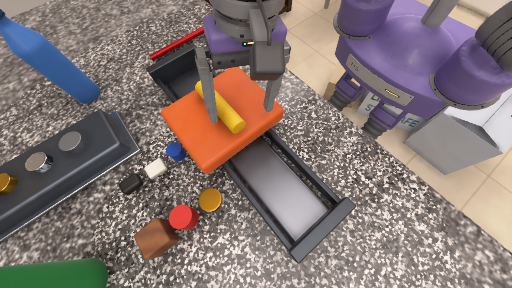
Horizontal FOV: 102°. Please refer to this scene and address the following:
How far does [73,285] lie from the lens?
27.4 cm

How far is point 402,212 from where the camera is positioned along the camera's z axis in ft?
1.177

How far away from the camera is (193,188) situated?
0.394 metres

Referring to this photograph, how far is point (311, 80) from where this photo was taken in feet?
5.411

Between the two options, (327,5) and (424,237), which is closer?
(424,237)

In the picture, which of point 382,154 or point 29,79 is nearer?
point 382,154

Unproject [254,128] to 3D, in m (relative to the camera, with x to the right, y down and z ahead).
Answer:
(-0.003, -0.027, 0.355)

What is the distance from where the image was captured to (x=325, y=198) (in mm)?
375

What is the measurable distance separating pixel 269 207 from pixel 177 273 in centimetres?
18.2

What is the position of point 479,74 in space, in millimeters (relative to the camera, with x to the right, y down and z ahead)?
(503, -156, 466)

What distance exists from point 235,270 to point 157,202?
0.608 ft

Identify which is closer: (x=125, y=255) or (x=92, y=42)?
(x=125, y=255)

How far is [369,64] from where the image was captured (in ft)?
2.066

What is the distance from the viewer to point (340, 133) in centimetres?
42.9

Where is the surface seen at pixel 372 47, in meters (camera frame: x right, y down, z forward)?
(0.364, -0.301, 0.647)

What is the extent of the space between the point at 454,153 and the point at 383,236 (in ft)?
3.951

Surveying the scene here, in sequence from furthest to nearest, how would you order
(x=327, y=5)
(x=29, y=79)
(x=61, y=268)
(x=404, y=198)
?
(x=327, y=5) → (x=29, y=79) → (x=404, y=198) → (x=61, y=268)

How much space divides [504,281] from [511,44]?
0.426 meters

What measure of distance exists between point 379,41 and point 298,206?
0.598 metres

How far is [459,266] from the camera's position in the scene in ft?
1.056

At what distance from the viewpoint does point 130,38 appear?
58.6cm

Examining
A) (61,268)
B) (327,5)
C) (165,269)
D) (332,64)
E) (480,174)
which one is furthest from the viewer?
(327,5)

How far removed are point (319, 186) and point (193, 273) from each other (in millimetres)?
249
